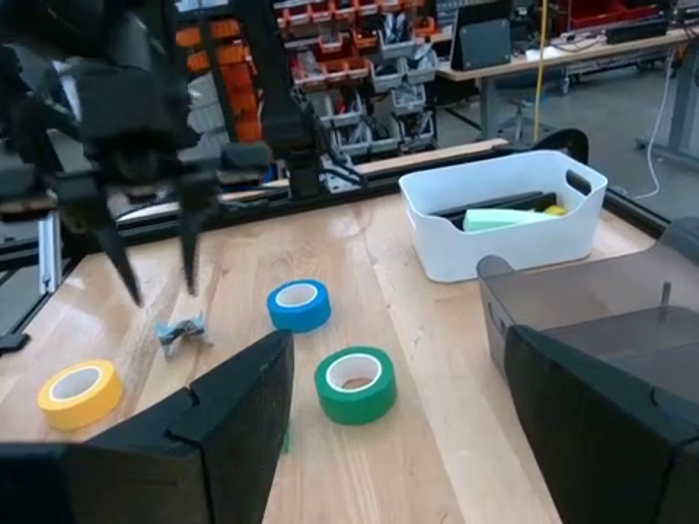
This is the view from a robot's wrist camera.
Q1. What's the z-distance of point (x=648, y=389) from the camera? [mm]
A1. 72mm

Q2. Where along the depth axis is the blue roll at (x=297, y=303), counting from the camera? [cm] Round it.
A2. 47cm

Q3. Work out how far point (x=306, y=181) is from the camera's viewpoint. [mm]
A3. 728mm

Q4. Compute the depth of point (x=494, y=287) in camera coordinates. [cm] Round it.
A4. 35cm

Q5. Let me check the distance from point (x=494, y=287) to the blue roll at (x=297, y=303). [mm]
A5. 202mm

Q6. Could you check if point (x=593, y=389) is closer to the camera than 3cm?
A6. nope

